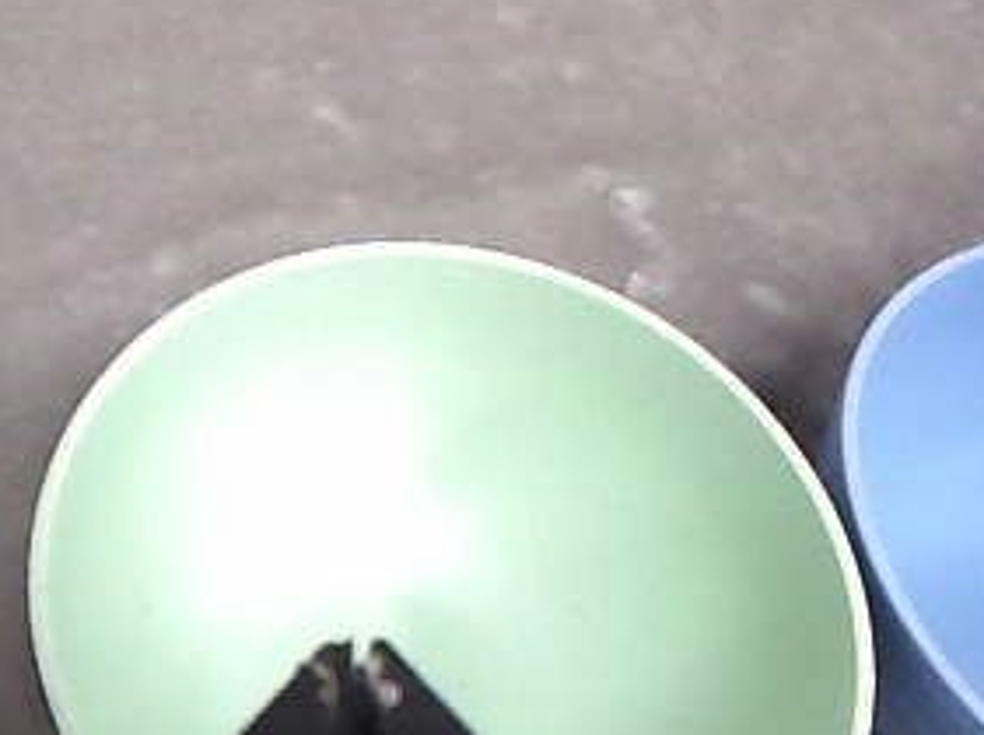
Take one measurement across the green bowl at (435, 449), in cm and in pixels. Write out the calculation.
Actual size: about 15.0 cm
Edge pixels: (43, 494), (869, 647)
Size in pixels = sqrt((869 - 43)^2 + (647 - 494)^2) = 840 px
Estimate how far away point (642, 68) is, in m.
0.48
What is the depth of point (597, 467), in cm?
34.0
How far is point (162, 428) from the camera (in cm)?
31.0
